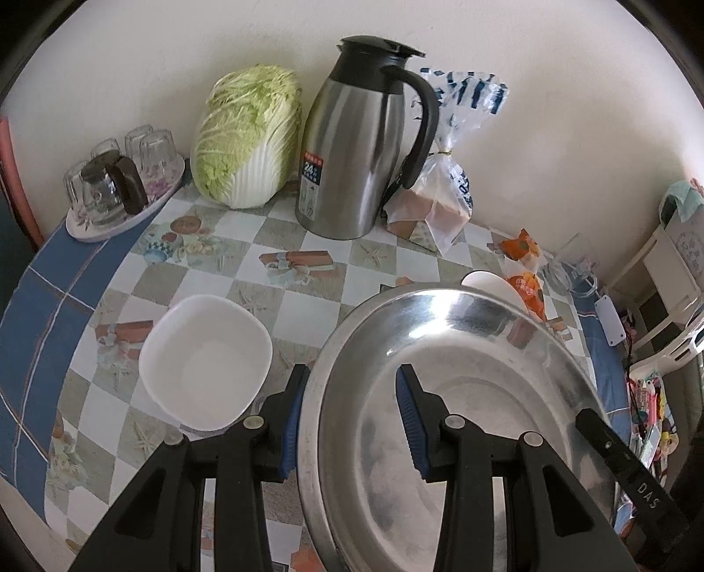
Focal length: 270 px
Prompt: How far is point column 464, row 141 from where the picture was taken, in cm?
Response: 37.0 cm

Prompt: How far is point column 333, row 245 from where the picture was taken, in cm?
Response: 37.3 cm

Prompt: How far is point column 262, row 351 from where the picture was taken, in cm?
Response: 20.8 cm

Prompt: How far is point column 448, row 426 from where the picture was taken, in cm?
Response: 7.7 cm

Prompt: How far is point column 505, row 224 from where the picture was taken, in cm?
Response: 48.7 cm

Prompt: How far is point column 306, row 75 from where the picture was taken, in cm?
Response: 30.9 cm

